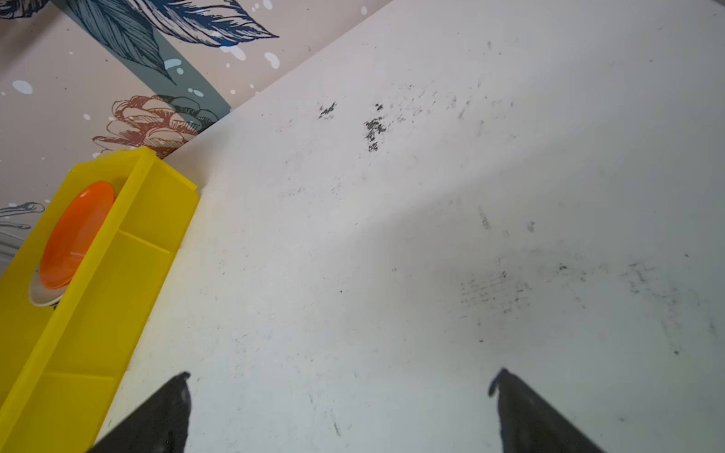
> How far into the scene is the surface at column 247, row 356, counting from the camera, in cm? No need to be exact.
That's 30 cm.
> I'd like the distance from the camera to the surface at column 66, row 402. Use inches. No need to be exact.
12 in or so.
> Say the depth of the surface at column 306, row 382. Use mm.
The surface at column 306, row 382 sits about 263 mm away.
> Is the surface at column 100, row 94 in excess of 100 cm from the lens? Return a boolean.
false
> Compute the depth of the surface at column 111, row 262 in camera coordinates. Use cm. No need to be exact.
Its depth is about 34 cm.
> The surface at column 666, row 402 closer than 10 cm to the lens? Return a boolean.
false
